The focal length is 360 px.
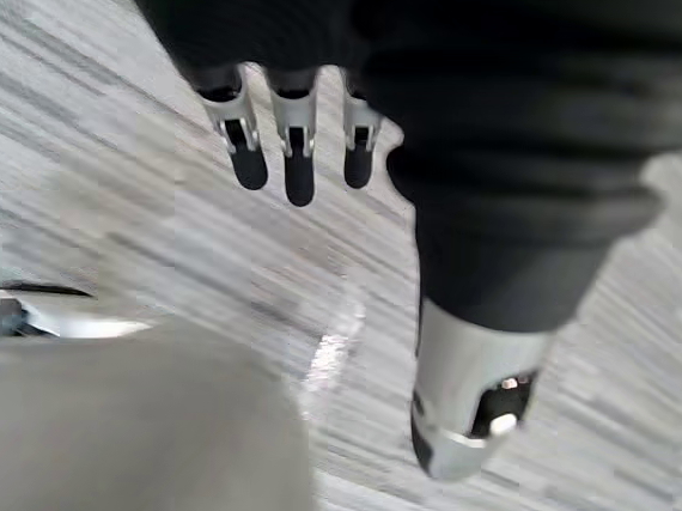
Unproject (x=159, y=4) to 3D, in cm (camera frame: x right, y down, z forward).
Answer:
(-3.6, -5.0, 7.2)

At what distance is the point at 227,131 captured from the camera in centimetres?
15.3

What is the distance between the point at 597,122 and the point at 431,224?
28 millimetres

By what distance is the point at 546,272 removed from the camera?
60 mm

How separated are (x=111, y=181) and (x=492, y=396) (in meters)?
0.578

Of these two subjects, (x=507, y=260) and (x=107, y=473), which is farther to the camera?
(x=107, y=473)

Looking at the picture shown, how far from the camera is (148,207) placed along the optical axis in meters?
0.527

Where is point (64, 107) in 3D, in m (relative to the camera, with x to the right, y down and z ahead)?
(-0.379, -0.203, 0.496)

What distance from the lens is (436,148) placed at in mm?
61

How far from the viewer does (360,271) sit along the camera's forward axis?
65.8 centimetres

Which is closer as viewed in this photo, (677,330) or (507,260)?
(507,260)

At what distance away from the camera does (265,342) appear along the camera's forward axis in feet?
1.892

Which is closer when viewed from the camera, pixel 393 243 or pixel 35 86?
pixel 35 86

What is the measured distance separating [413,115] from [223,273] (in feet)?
1.767

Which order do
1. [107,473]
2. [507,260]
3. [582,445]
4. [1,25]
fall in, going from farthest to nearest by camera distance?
[582,445], [1,25], [107,473], [507,260]

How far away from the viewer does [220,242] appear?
0.562 m

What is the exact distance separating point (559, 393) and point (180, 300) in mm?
829

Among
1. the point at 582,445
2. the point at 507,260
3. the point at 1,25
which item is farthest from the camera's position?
the point at 582,445

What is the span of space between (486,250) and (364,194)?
2.043 feet

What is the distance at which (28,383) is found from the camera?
0.193 metres

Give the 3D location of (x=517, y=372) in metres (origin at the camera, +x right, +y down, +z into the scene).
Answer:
(0.035, 0.023, 0.072)

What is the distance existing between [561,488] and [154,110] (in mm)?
1098

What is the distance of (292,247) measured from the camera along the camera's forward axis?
0.609 meters
